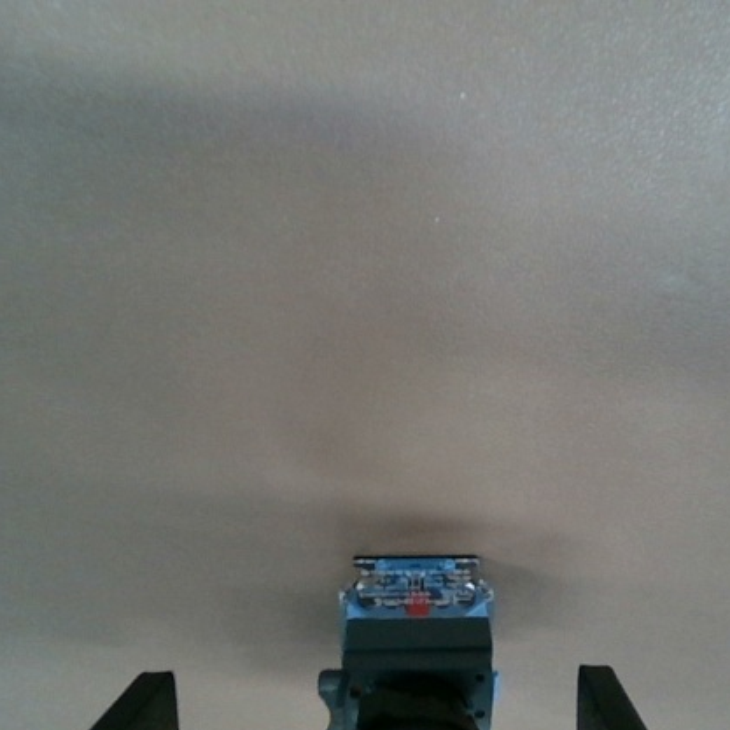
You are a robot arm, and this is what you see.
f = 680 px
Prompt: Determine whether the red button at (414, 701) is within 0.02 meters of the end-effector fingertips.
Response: no

